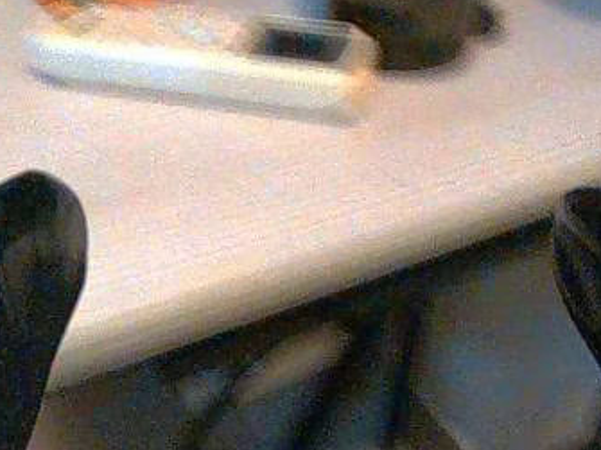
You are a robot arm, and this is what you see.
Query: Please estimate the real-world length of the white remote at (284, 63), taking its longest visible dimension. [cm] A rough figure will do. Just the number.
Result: 18
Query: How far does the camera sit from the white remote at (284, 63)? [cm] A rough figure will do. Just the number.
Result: 36
